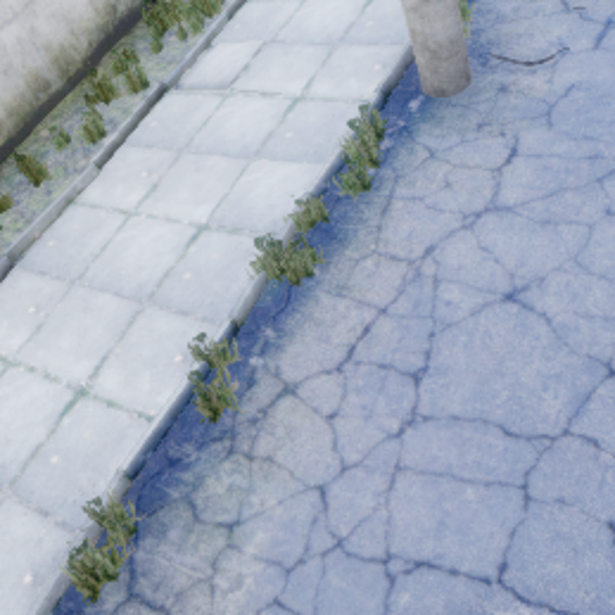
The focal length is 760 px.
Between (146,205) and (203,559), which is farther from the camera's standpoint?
(146,205)

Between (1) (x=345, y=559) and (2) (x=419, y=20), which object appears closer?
(1) (x=345, y=559)

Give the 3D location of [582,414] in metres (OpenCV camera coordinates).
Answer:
(1.71, 0.65, 5.04)

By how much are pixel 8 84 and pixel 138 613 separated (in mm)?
7082

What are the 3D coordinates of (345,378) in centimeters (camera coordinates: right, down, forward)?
(25, 51, 575)

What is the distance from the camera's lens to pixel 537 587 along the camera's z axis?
4.48m

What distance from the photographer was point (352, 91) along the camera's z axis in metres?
8.06

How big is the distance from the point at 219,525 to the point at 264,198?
3270 millimetres

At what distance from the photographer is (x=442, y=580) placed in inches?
183

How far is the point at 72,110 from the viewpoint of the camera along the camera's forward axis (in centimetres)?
984

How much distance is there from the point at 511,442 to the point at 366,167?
3153 mm

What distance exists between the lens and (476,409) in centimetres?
528

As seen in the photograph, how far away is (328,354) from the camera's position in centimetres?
594

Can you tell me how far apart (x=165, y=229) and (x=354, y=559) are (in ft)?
13.0

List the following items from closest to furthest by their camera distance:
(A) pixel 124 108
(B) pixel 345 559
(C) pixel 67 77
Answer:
(B) pixel 345 559
(A) pixel 124 108
(C) pixel 67 77

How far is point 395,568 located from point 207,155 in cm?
495

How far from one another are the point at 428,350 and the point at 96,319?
10.4ft

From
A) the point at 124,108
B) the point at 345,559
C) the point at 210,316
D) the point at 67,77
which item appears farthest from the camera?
the point at 67,77

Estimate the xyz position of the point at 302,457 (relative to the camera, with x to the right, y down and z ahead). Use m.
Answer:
(-0.06, 1.03, 5.45)

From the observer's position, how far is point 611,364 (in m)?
5.19

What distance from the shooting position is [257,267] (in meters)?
6.59

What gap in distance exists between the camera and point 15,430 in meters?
6.45

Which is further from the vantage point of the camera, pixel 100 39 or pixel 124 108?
pixel 100 39
